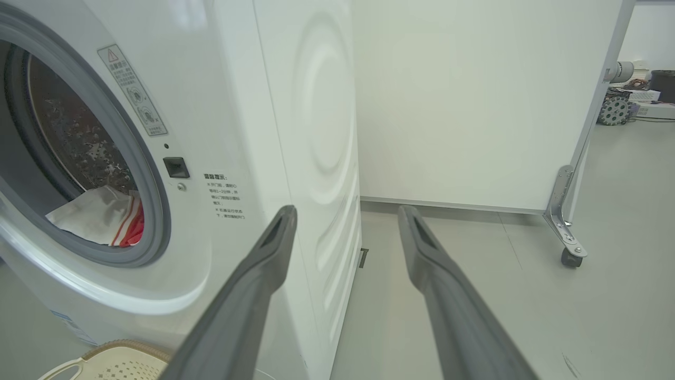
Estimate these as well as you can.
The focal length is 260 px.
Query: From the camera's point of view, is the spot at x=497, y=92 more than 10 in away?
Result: yes
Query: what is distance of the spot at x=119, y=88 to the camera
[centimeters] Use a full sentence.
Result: The distance between the lens and the spot at x=119, y=88 is 22.3 cm.
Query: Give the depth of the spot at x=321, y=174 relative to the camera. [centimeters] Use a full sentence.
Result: The distance from the camera to the spot at x=321, y=174 is 39.1 cm.
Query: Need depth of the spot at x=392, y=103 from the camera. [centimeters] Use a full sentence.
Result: Along the camera's viewing axis, the spot at x=392, y=103 is 75.6 cm out.
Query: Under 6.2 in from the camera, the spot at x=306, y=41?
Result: no
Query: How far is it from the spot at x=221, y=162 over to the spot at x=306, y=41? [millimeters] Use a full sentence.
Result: As the crow flies, the spot at x=221, y=162 to the spot at x=306, y=41 is 193 mm.
